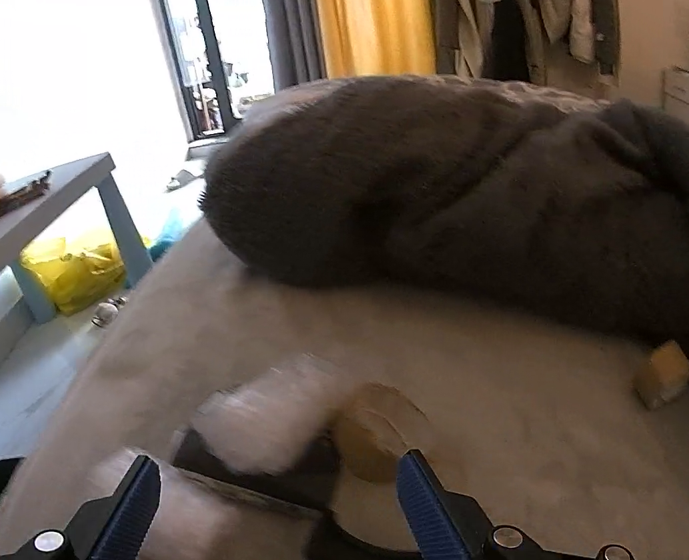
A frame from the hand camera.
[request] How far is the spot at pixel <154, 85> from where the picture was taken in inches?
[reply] ~71.4 inches
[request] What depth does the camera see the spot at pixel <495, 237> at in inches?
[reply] ~8.9 inches
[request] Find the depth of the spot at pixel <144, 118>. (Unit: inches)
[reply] ~68.9 inches
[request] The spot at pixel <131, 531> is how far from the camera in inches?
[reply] ~2.9 inches
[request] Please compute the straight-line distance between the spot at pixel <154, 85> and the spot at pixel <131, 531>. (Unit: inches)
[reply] ~88.4 inches
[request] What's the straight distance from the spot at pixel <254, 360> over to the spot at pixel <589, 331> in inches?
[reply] ~9.2 inches
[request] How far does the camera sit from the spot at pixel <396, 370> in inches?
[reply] ~9.1 inches
